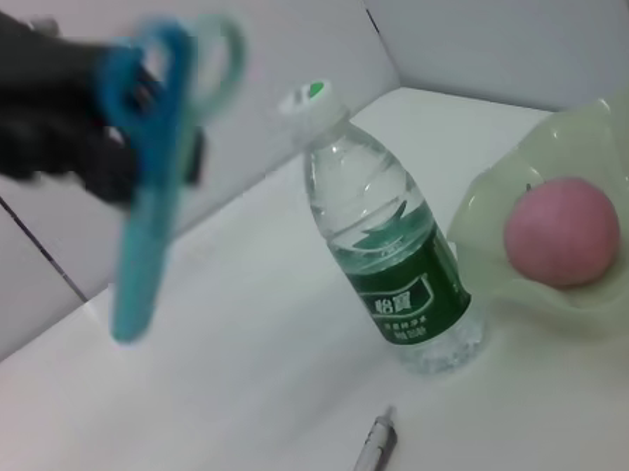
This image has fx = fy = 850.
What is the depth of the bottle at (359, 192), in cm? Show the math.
Physical size ≈ 18.3 cm
Edges: (302, 87), (454, 368)
Size in pixels = √((454 − 302)² + (368 − 87)²) = 319 px
Distance = focal length × physical size / size in pixels = 850 × 18.3 / 319 = 48.8 cm
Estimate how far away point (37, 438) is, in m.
0.651
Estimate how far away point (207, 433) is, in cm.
55.5
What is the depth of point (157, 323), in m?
0.720
